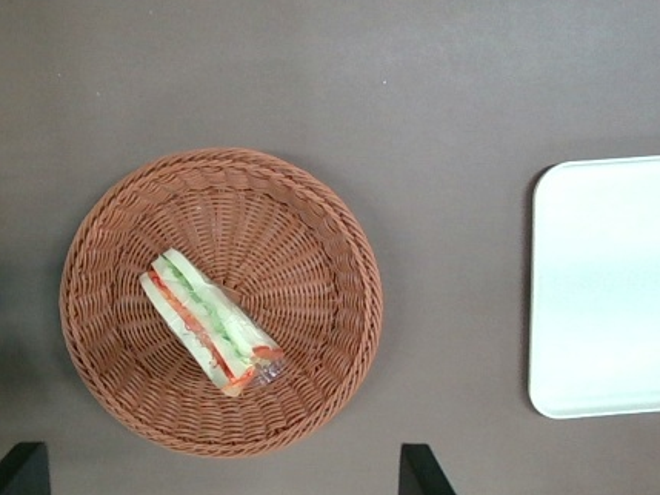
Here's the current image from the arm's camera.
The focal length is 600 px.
[request] What is the depth value of the basket near (316, 214)?
a: 32.0cm b: 54.4cm
[reply] b
[request] I'd like the distance from the camera to the spot at (399, 42).
a: 56.1cm b: 89.3cm
[reply] a
[request] For this image, is the spot at (334, 192) less than 40cm away from the camera?
a: Yes b: No
[reply] b
[request] camera distance: the spot at (117, 411) less than the spot at (391, 394)?
a: Yes b: No
[reply] a
